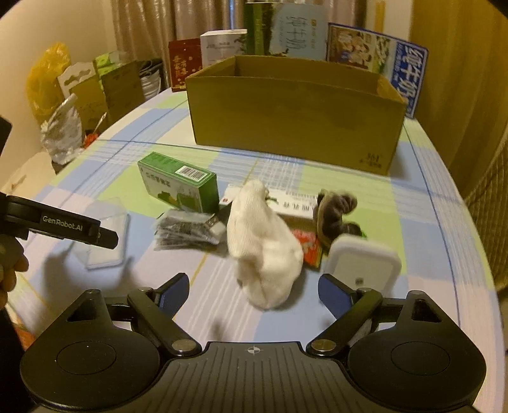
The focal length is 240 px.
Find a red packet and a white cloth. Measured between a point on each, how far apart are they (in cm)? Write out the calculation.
Red packet: at (310, 249), depth ≈ 23.7 cm
White cloth: at (264, 245), depth ≈ 18.7 cm
Offset across the image ≈ 5.1 cm
Depth offset = 23.7 - 18.7 = 5.0 cm
Total distance = √(offset across the image² + depth offset²) = √(5.1² + 5.0²) = 7.1 cm
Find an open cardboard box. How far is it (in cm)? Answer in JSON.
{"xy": [295, 121], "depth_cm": 32.8}
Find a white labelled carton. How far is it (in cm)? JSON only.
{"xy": [286, 200], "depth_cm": 27.1}
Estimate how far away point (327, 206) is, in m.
0.223
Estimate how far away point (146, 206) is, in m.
0.306
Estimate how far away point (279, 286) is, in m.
0.190
